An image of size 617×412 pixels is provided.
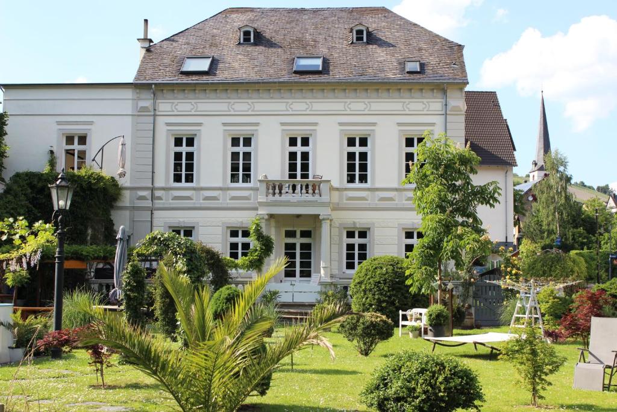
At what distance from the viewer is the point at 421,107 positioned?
27.4m

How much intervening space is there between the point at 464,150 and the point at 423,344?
212 inches

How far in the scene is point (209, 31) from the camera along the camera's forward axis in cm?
3064

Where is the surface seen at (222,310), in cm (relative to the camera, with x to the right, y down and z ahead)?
(-139, 170, 1145)

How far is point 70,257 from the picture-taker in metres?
21.5

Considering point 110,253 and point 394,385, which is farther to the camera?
point 110,253

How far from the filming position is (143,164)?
90.7 ft

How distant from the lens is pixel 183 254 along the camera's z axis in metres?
14.5

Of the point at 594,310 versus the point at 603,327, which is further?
the point at 594,310

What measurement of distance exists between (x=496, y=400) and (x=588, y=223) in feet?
199

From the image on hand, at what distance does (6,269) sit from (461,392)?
1529 centimetres

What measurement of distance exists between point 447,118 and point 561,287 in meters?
9.82

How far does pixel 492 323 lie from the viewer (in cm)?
2208

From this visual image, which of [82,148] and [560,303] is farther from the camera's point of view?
[82,148]

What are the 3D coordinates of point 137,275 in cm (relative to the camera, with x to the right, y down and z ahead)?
(-318, 129, 1308)

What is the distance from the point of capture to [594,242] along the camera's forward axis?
63.7 meters

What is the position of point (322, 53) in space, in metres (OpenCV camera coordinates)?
(0.56, -6.22, 28.88)

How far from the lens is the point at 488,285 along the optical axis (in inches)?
880

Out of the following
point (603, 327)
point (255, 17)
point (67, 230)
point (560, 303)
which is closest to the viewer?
point (603, 327)

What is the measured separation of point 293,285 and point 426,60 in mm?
10562

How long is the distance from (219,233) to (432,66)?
10622 millimetres

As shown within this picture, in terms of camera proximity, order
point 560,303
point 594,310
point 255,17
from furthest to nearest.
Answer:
point 255,17 → point 560,303 → point 594,310

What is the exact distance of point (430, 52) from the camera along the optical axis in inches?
1124
